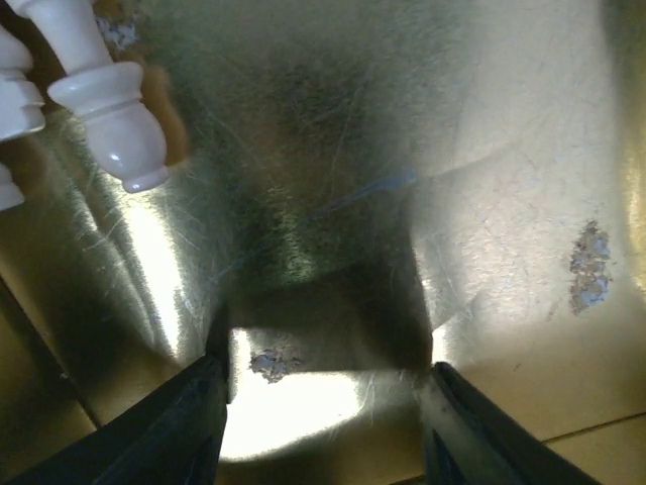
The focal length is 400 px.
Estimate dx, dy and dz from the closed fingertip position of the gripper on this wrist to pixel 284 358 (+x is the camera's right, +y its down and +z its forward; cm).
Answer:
(-1.1, -0.3, 0.2)

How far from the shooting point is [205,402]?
0.277 feet

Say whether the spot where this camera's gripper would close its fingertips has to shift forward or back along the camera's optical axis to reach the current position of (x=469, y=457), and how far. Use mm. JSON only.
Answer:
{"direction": "back", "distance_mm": 26}

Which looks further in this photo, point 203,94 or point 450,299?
point 450,299

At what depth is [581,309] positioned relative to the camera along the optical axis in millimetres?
99

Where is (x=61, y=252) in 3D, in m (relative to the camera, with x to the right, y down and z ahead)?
(-0.056, 0.002, 0.084)

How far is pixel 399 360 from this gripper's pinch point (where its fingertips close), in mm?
19

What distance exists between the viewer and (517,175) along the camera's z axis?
0.085 m

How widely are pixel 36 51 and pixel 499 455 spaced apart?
10.3 cm

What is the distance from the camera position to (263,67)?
0.074 m

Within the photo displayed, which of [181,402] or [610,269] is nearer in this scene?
[181,402]

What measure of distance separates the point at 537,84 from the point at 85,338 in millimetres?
113

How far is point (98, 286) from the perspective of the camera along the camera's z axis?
0.088 metres

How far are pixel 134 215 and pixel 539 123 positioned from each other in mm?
87

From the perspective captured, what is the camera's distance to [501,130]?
81 mm

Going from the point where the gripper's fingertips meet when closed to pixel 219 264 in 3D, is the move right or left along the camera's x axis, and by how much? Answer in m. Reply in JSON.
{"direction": "left", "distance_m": 0.024}

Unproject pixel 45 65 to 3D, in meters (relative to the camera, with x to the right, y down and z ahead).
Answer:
(-0.051, -0.032, 0.072)

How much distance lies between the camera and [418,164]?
0.269 ft

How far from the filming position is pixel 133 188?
0.075 meters

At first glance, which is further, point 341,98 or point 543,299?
point 543,299

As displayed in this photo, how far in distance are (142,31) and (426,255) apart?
7.2 cm

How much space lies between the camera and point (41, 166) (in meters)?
0.078

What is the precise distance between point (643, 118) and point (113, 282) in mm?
120

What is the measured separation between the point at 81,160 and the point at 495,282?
3.72 inches

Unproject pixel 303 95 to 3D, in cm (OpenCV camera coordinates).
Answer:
(-0.4, -2.8, 7.7)
